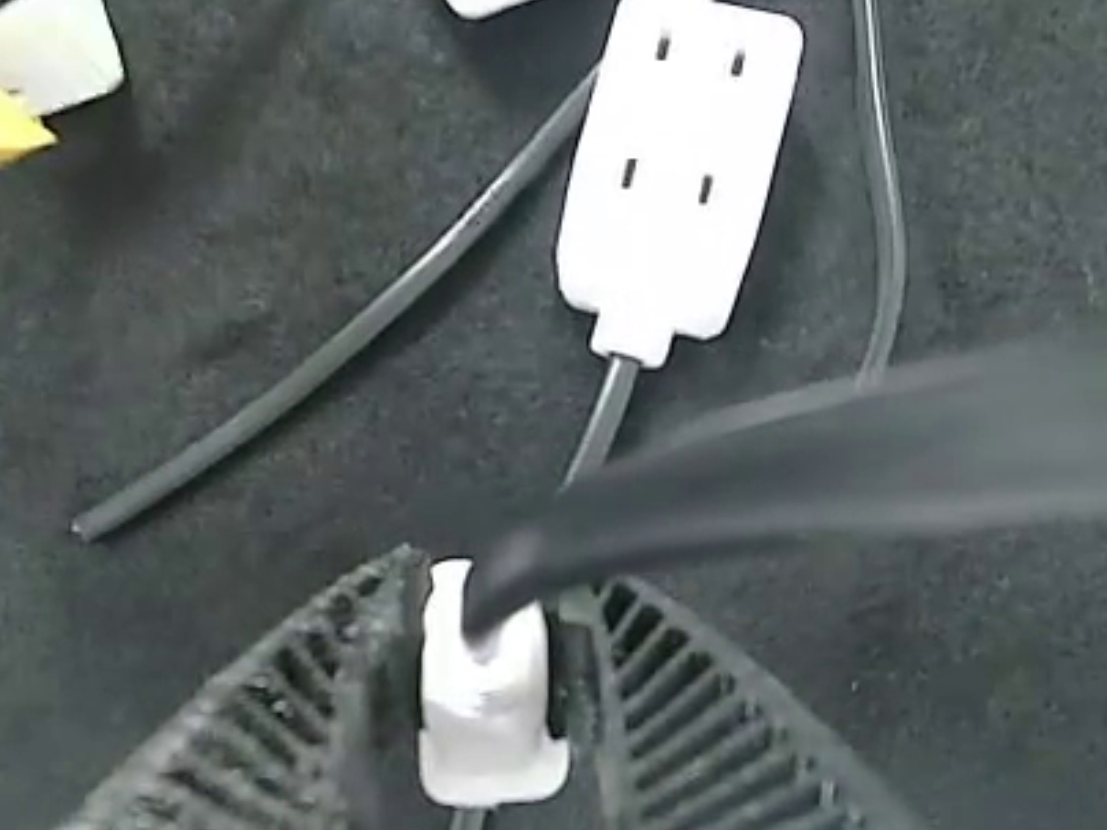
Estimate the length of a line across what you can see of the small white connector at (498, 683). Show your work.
True size ~ 1.2 cm
Edge pixels: (420, 683), (549, 683)
Apparent size = 549 - 420 = 129 px
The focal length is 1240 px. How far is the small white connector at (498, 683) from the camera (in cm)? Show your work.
Distance = focal length * true size / apparent size = 1240 * 1.2 / 129 = 11.5 cm
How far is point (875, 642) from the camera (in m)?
0.186
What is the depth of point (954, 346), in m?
0.197
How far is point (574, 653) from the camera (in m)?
0.120
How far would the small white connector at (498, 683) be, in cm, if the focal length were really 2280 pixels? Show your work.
Distance = focal length * true size / apparent size = 2280 * 1.2 / 129 = 21.2 cm
